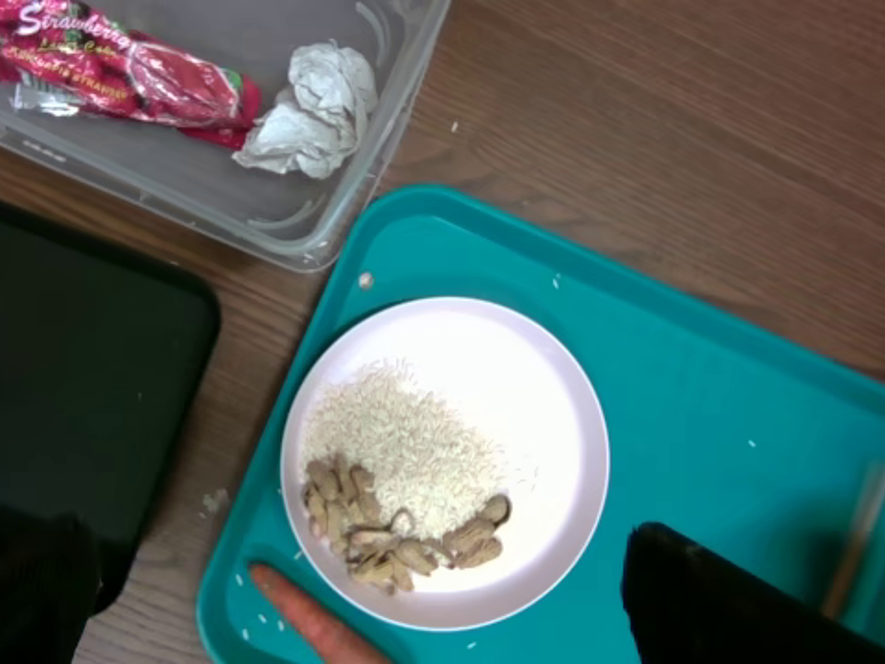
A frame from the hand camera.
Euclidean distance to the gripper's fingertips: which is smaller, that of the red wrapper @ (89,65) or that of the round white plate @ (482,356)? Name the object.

The round white plate

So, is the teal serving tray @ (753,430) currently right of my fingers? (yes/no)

Yes

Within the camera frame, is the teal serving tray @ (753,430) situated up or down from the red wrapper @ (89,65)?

Down

